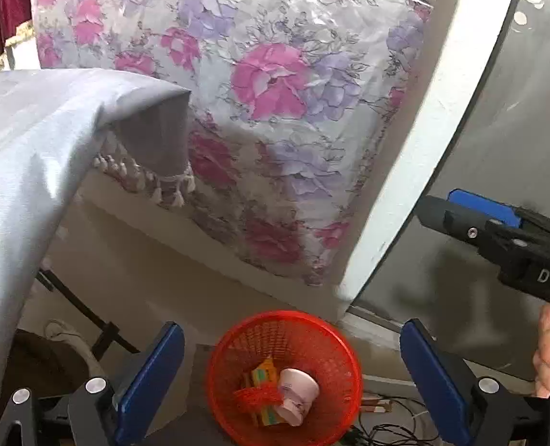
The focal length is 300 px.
estimated depth of the spot at x=134, y=349: 681 millimeters.
the spot at x=336, y=63 camera range: 268 millimeters.
distance camera to the spot at x=200, y=418: 323 millimeters.
